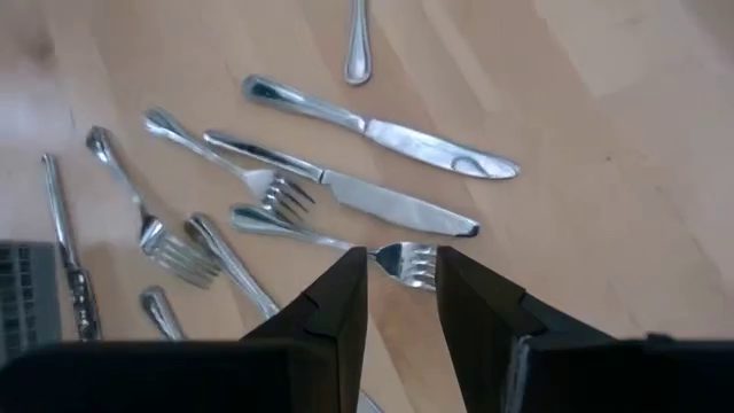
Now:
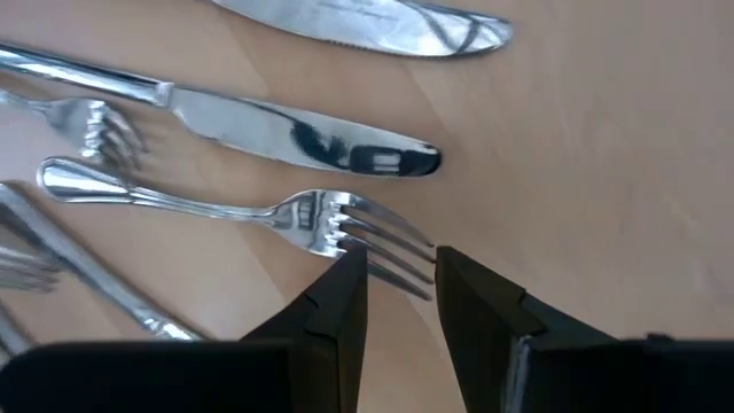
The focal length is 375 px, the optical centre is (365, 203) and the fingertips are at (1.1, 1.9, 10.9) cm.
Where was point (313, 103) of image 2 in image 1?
[409, 192]
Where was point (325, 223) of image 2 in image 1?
[409, 263]
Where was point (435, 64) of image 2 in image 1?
[479, 182]
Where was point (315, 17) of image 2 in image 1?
[417, 149]
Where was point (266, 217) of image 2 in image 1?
[372, 256]
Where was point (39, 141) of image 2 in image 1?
[235, 193]
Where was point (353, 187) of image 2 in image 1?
[426, 242]
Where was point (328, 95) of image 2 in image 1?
[418, 188]
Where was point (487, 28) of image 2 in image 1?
[507, 166]
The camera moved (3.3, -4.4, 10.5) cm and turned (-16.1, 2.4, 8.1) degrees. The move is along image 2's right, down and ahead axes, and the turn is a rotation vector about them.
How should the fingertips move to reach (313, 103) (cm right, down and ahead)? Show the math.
Match in image 1: (409, 192)
Lens distortion: small
With the camera's turn undone = (409, 192) rotated by (16.1, -2.4, -8.1) degrees = (385, 78)
Parallax in x = 385 - 313 = 72 px
Pixels from centre = 385 - 365 = 20 px
Depth = (focal length * move right - pixels from centre * move ahead) / parallax = (375 * 3.3 - 20 * 10.5) / 72 = (1237.5 - 210) / 72 = 1027.5 / 72 = 14.3 cm
Right of the camera = (x - centre x) * depth / focal length = (313 - 365) * 14.3 / 375 = -2.0 cm
Down from the camera = (y - centre y) * depth / focal length = (103 - 203) * 14.3 / 375 = -3.8 cm
Offset = (right, down, depth) - fingertips = (-2.0, -3.8, 14.3) - (1.1, 1.9, 10.9) = (-3.1, -5.7, 3.4) cm
Between the fingers? no
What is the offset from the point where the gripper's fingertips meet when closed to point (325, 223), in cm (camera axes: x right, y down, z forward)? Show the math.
Match in image 1: (409, 263)
Lens distortion: small
With the camera's turn undone = (409, 263) rotated by (16.1, -2.4, -8.1) degrees = (393, 152)
Parallax in y = 152 - 223 = -71 px
Pixels from centre = 152 - 203 = -51 px
Depth = (focal length * move down - pixels from centre * move ahead) / parallax = (375 * (-4.4) - (-51) * 10.5) / (-71) = (-1650 - (-535.5)) / (-71) = -1114.5 / (-71) = 15.7 cm
Right of the camera = (x - centre x) * depth / focal length = (325 - 365) * 15.7 / 375 = -1.7 cm
Down from the camera = (y - centre y) * depth / focal length = (223 - 203) * 15.7 / 375 = 0.8 cm
Offset = (right, down, depth) - fingertips = (-1.7, 0.8, 15.7) - (1.1, 1.9, 10.9) = (-2.8, -1.1, 4.8) cm
Between the fingers? no
